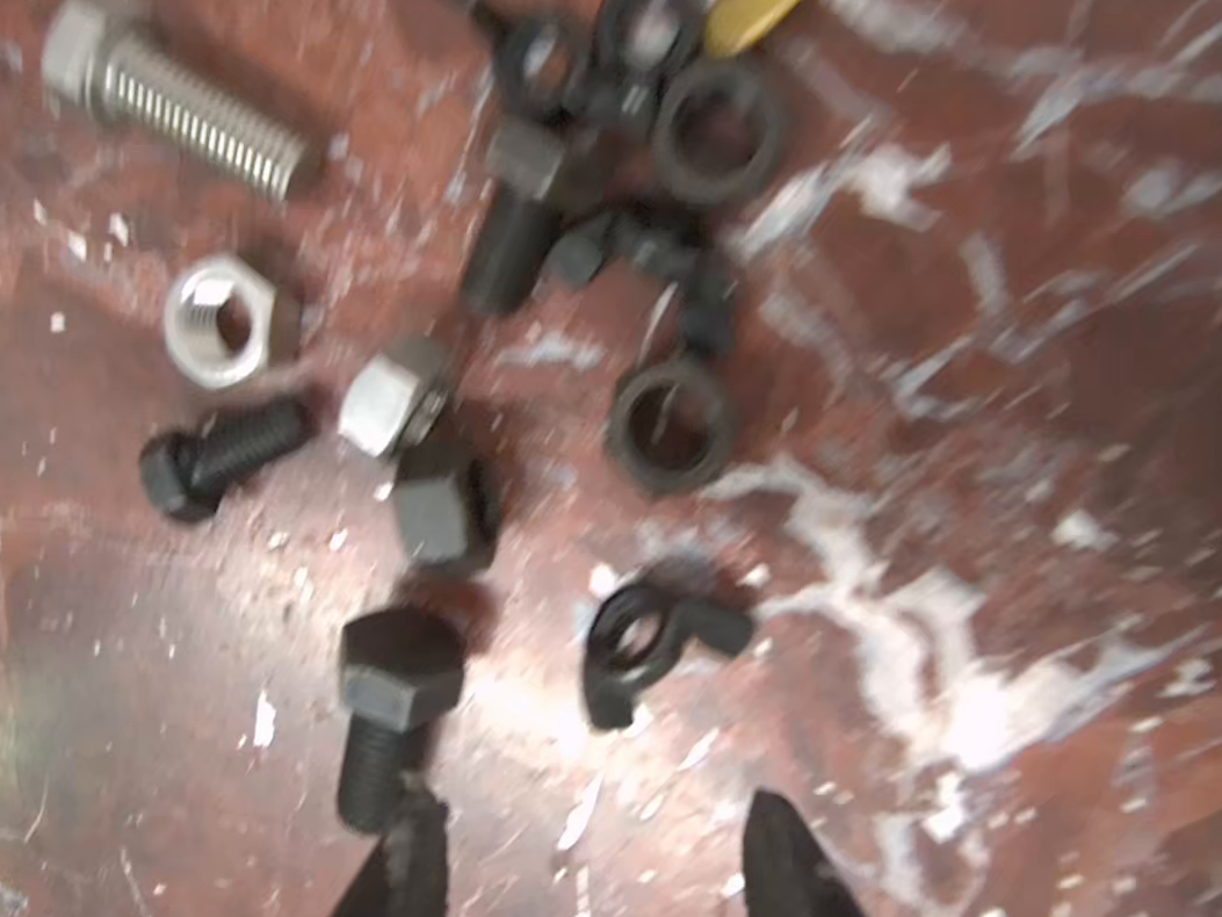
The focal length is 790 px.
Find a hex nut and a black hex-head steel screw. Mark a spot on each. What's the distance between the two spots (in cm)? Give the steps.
Hex nut: pixel (224, 320), depth ≈ 17.2 cm
Black hex-head steel screw: pixel (193, 466), depth ≈ 16.3 cm
Gap across the image ≈ 2.9 cm
Depth gap = 17.2 - 16.3 = 0.9 cm
Straight-line distance = √(gap across the image² + depth gap²) = √(2.9² + 0.9²) = 3.0 cm
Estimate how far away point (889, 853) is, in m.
0.16
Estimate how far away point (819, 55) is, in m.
0.15
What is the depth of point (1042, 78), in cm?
14.5
